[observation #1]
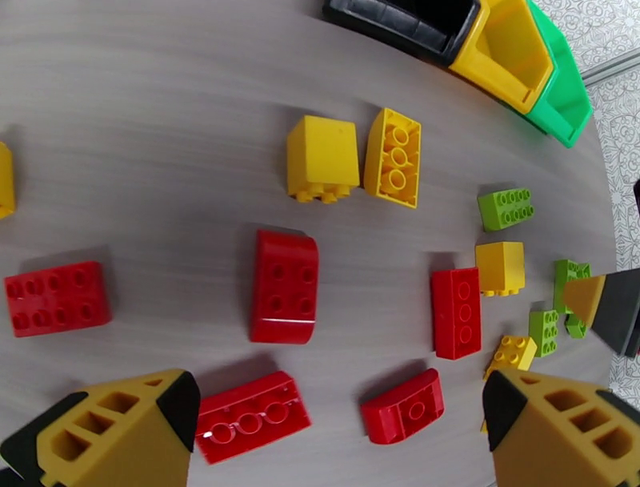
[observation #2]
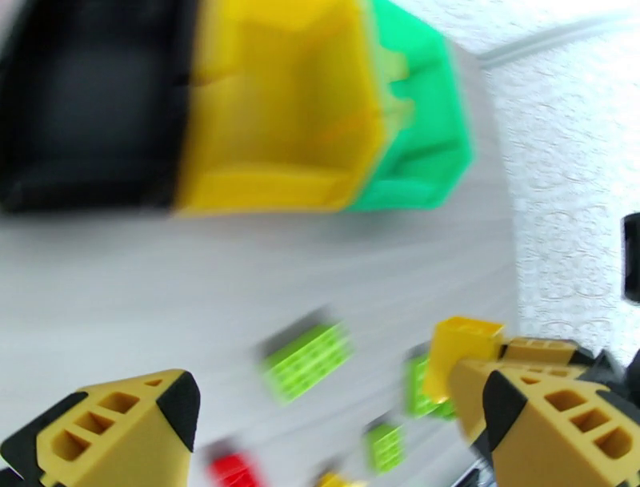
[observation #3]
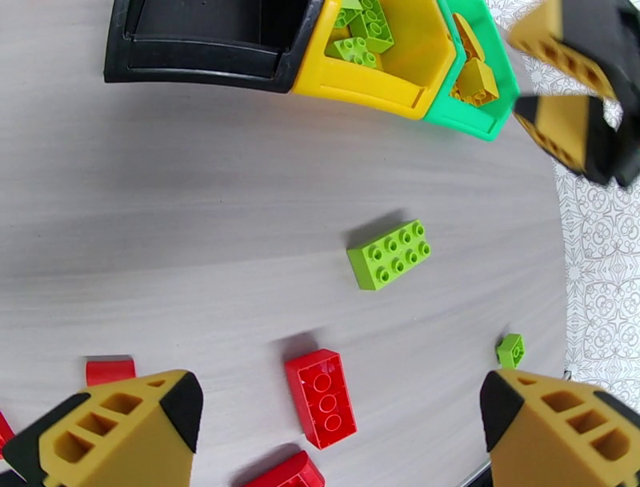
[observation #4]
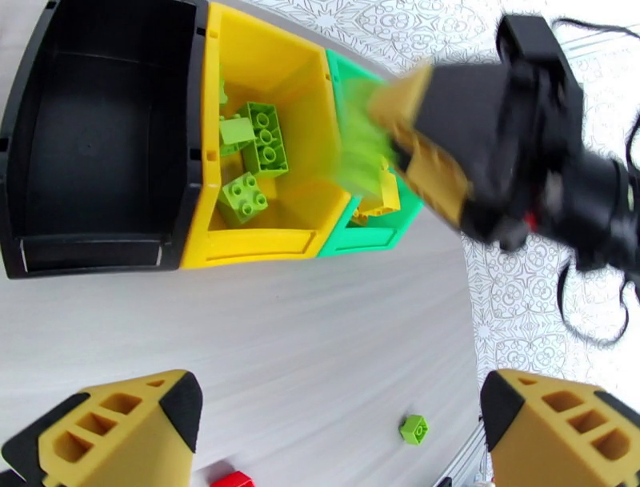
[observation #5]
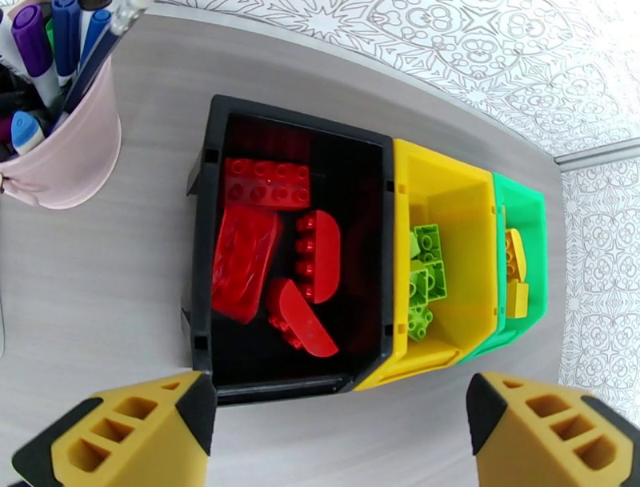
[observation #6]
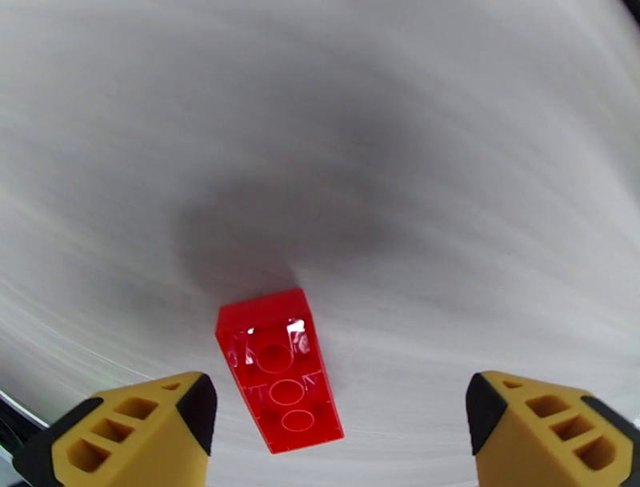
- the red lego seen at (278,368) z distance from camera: 10.1 cm
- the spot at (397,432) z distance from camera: 15.2 cm
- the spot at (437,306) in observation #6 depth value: 13.7 cm
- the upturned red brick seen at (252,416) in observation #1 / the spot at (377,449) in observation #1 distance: 10.6 cm
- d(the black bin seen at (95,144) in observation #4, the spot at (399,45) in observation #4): 48.3 cm
